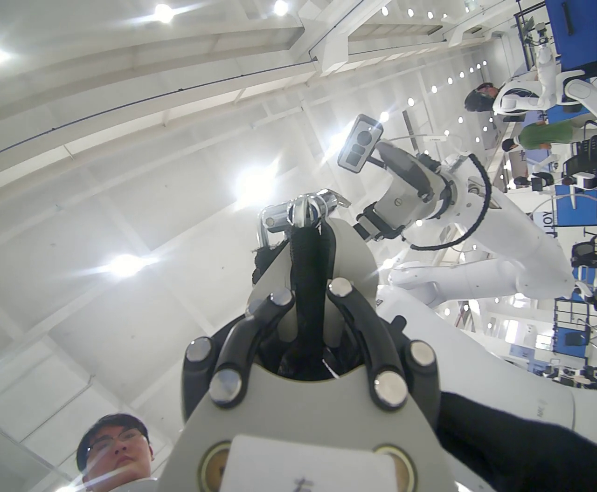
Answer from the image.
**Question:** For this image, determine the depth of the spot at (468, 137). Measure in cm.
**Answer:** Around 656.8 centimetres.

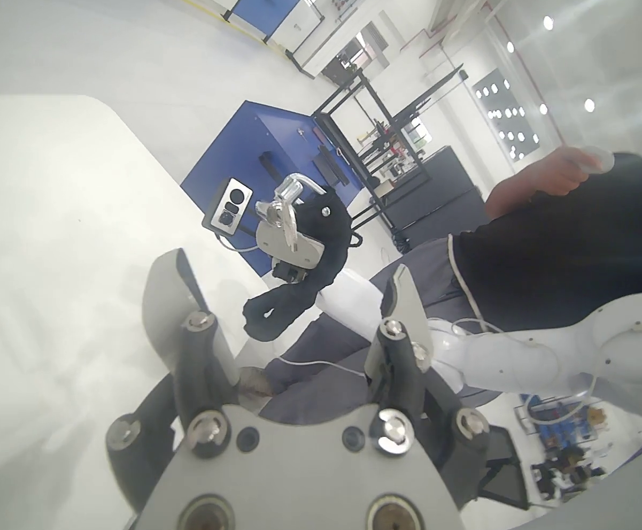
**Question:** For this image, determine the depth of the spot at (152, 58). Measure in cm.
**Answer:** Around 173.9 centimetres.

